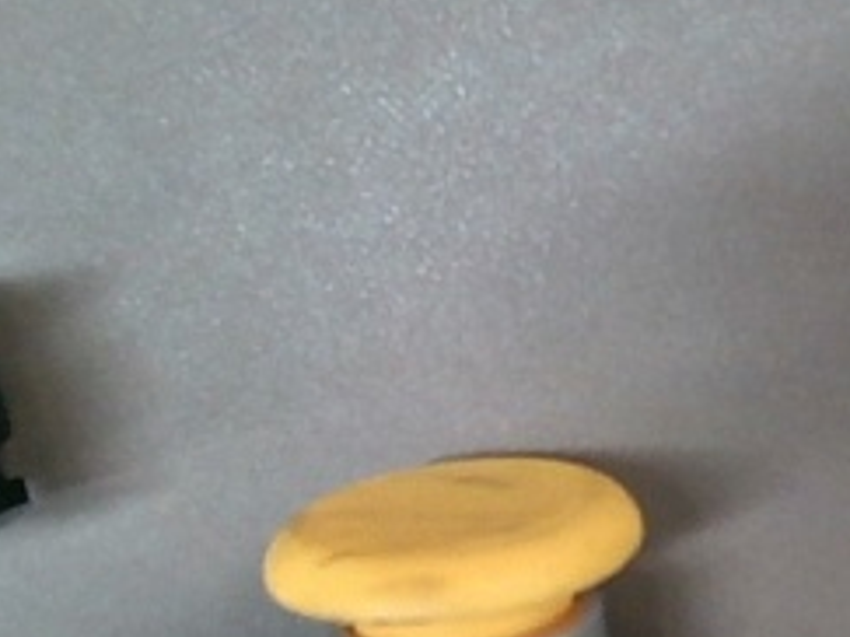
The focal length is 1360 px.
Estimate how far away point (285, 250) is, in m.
0.16
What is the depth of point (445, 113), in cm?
15.3
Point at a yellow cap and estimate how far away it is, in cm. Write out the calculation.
Location: (452, 561)
Opposite edges: (269, 592), (642, 530)
Size in pixels = √((642 - 269)² + (592 - 530)²) = 378 px
True size ≈ 3.7 cm
Distance = focal length · true size / size in pixels = 1360 · 3.7 / 378 = 13.3 cm
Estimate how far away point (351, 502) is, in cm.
14.5
